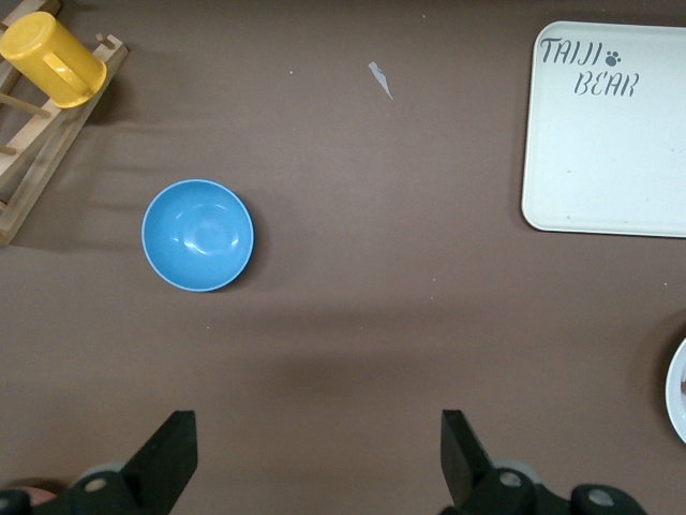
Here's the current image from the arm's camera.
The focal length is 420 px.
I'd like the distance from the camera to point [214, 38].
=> 52.9 cm
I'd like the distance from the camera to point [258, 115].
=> 53.7 cm
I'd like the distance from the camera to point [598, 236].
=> 55.2 cm
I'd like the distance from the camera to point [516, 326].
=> 56.1 cm
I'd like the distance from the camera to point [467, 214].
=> 54.9 cm
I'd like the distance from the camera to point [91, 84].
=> 45.9 cm
